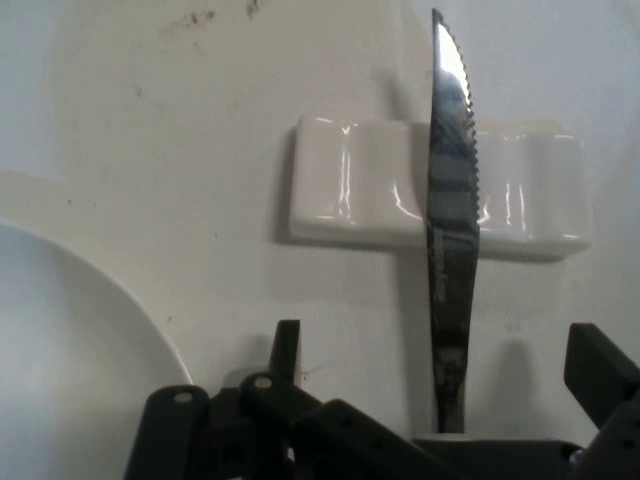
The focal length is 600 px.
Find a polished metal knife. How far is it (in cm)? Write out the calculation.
Pixel: (453, 229)
Edge pixels: (453, 35), (453, 432)
Apparent size = 432 − 35 = 397 px
True size ≈ 13.7 cm
Depth = focal length × true size / apparent size = 600 × 13.7 / 397 = 20.7 cm
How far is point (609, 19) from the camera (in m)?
0.239
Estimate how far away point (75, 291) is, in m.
0.183
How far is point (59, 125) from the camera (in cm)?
21.3
